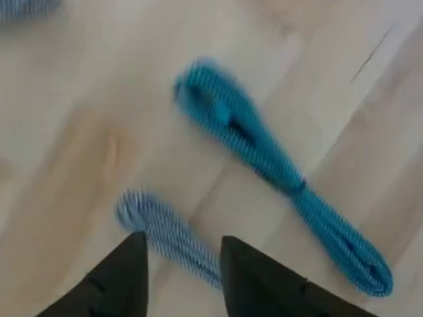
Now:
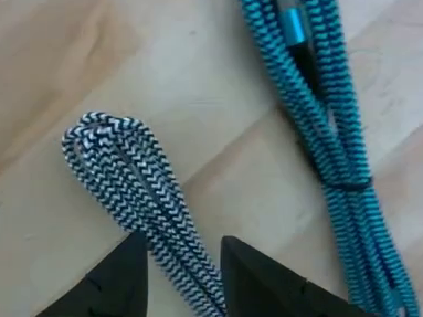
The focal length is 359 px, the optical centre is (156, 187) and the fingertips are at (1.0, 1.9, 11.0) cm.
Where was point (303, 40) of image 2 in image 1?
[228, 116]
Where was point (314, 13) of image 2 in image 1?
[228, 98]
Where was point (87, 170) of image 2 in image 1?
[128, 226]
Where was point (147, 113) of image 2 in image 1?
[153, 184]
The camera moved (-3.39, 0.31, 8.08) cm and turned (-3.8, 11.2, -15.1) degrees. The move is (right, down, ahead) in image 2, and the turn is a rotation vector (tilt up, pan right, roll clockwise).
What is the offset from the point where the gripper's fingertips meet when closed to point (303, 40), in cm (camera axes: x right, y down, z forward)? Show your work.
In image 1: (228, 116)
Lens distortion: small
With the camera's turn undone = (228, 116) rotated by (3.8, -11.2, 15.1) degrees = (177, 105)
Shift in x = 177 − 303 = -126 px
Pixels from centre = 177 − 156 = 21 px
Depth = (focal length × move right − pixels from centre × move ahead) ÷ shift = (359 × (-3.39) − 21 × 8.08) ÷ (-126) = (-1217.01 − 169.68) ÷ (-126) = -1386.69 ÷ (-126) = 11.0 cm
Right of the camera = (x − centre x) × depth ÷ focal length = (303 − 156) × 11.0 ÷ 359 = 4.5 cm
Down from the camera = (y − centre y) × depth ÷ focal length = (40 − 187) × 11.0 ÷ 359 = -4.5 cm
From the fingertips = (right, down, depth) − fingertips = (4.5, -4.5, 11.0) − (1.0, 1.9, 11.0) = (3.5, -6.4, 0.0) cm
Would the fingertips close on that exact spot? no
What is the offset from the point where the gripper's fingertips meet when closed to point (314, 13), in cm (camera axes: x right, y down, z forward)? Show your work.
In image 1: (228, 98)
Lens distortion: small
With the camera's turn undone = (228, 98) rotated by (3.8, -11.2, 15.1) degrees = (182, 88)
Shift in x = 182 − 314 = -132 px
Pixels from centre = 182 − 156 = 26 px
Depth = (focal length × move right − pixels from centre × move ahead) ÷ shift = (359 × (-3.39) − 26 × 8.08) ÷ (-132) = (-1217.01 − 210.08) ÷ (-132) = -1427.09 ÷ (-132) = 10.8 cm
Right of the camera = (x − centre x) × depth ÷ focal length = (314 − 156) × 10.8 ÷ 359 = 4.8 cm
Down from the camera = (y − centre y) × depth ÷ focal length = (13 − 187) × 10.8 ÷ 359 = -5.2 cm
From the fingertips = (right, down, depth) − fingertips = (4.8, -5.2, 10.8) − (1.0, 1.9, 11.0) = (3.8, -7.1, -0.2) cm
Would the fingertips close on that exact spot? no
